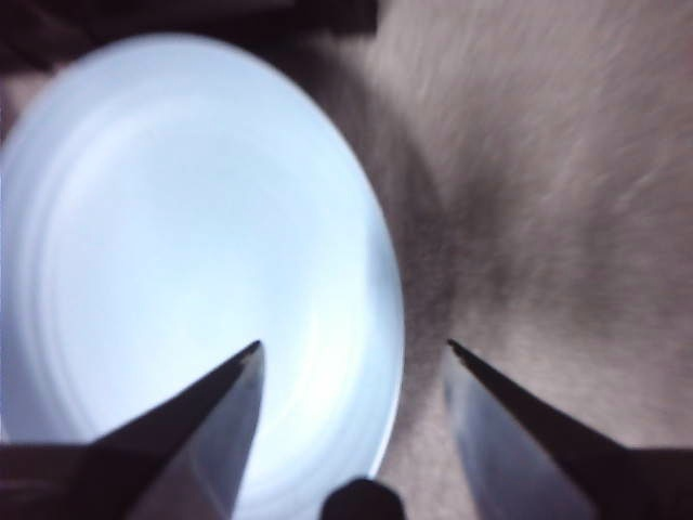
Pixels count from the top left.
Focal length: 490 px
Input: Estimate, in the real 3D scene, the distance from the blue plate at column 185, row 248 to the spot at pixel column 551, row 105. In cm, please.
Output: 15.6 cm
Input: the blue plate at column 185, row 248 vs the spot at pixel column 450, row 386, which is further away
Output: The blue plate at column 185, row 248
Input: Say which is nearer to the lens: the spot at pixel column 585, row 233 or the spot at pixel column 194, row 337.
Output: The spot at pixel column 585, row 233
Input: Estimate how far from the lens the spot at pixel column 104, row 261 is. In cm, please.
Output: 23.4 cm
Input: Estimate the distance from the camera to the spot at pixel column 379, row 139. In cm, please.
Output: 18.2 cm
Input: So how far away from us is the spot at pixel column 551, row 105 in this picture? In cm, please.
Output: 15.8 cm
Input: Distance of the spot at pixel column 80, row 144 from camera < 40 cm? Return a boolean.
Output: True
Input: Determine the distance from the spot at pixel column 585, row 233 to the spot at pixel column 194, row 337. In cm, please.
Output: 16.0 cm
